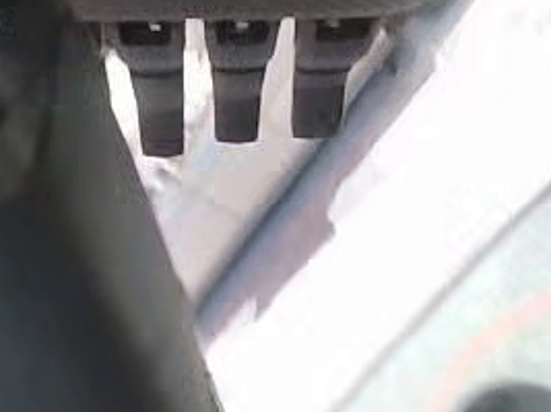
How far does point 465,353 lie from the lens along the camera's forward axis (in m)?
0.250

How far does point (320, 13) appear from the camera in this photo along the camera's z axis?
0.254 ft

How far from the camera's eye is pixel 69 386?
0.201 ft

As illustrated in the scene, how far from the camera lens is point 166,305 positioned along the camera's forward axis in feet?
0.241

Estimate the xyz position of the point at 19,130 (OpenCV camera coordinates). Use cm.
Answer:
(-2.1, -0.6, 4.9)

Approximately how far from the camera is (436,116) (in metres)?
0.989

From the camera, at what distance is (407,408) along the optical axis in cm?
26.8

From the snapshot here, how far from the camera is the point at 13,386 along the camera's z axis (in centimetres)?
5.8

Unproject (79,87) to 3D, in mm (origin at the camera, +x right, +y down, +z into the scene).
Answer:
(-19, -11, 57)

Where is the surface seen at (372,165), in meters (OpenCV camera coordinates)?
(0.159, -0.069, 1.098)

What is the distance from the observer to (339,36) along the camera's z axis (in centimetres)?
11.9

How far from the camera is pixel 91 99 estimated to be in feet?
0.194

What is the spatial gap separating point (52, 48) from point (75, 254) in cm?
1.9
